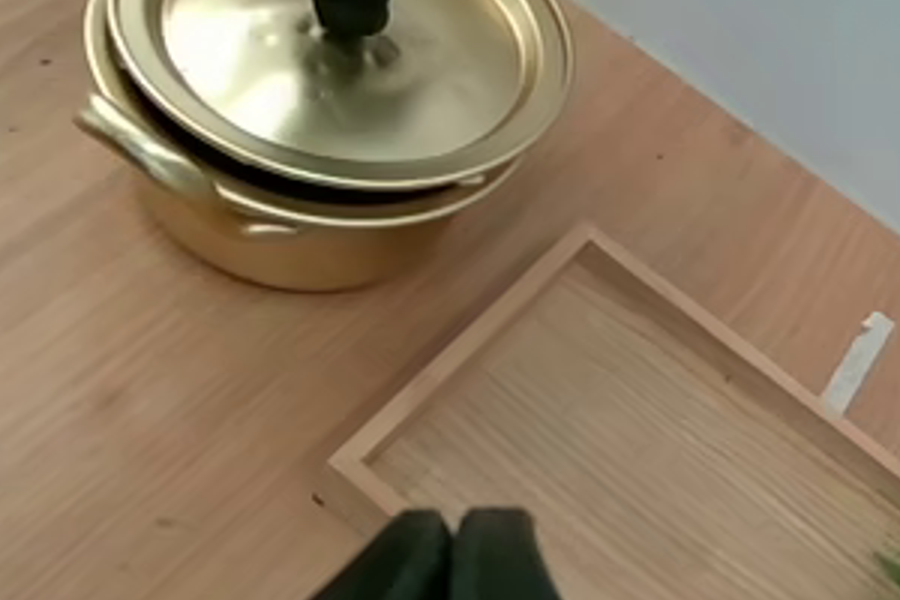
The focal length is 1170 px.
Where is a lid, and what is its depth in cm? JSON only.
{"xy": [436, 100], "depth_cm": 43.0}
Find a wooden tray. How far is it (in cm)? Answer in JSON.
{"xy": [715, 514], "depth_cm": 43.7}
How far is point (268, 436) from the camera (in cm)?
40.5
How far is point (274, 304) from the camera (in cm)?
43.9
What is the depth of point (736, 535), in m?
0.435
